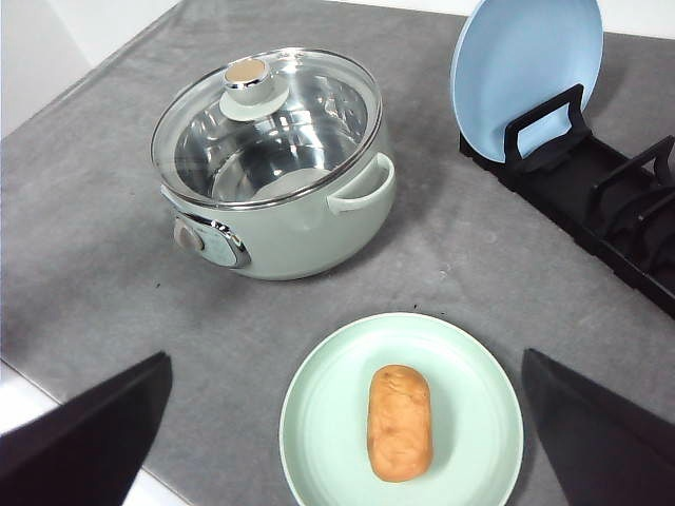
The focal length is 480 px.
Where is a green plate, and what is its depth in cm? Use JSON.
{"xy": [477, 422], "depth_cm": 40.2}
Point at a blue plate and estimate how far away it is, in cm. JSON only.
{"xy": [523, 52], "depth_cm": 52.3}
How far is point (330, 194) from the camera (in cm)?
43.0
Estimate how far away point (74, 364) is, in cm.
51.6
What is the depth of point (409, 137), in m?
0.636
